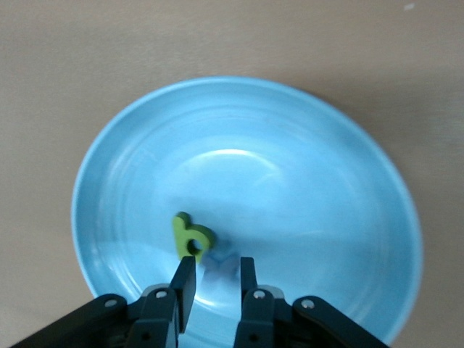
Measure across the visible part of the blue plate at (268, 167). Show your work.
True span ~ 18.8 cm
Edge pixels: (72, 216), (413, 206)
Span in the image = sqrt((413 - 72)**2 + (216 - 206)**2) = 341 px
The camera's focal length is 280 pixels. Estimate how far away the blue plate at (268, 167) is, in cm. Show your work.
Depth = focal length * true span / span in the image = 280 * 18.8 / 341 = 15.4 cm
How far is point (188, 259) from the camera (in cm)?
15.5
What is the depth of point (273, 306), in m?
0.112
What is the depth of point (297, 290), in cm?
18.1
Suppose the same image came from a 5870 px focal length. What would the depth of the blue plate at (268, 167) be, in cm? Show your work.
Depth = focal length * true span / span in the image = 5870 * 18.8 / 341 = 323.6 cm
